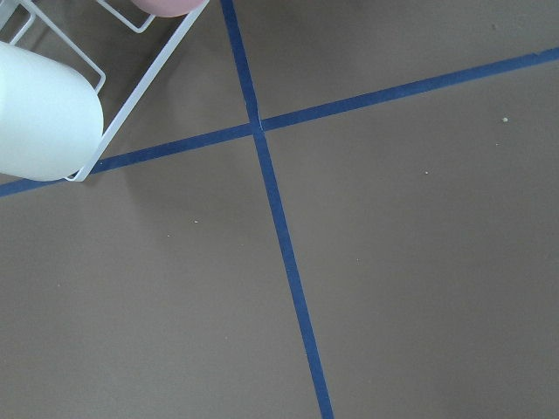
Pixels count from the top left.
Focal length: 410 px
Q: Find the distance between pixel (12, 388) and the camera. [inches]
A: 13.6 inches, roughly.
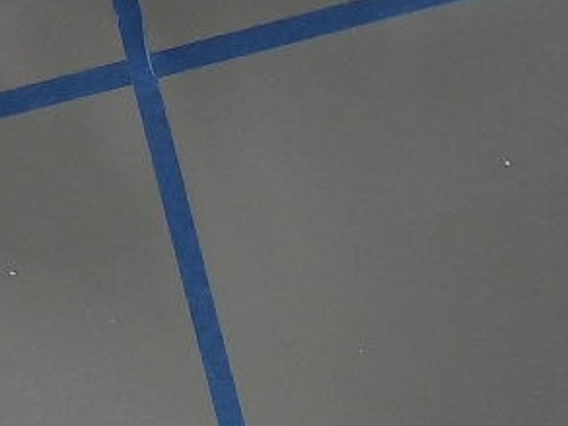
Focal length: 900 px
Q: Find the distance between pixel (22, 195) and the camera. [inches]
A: 13.5 inches, roughly.
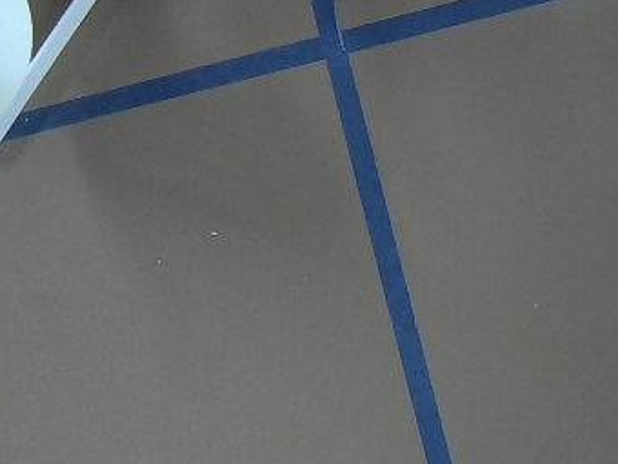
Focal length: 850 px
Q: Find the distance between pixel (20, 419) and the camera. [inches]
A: 14.6 inches, roughly.
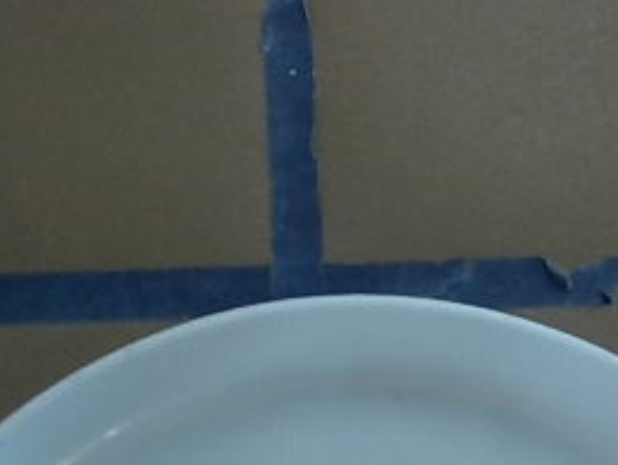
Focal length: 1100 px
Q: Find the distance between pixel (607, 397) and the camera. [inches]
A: 7.6 inches, roughly.
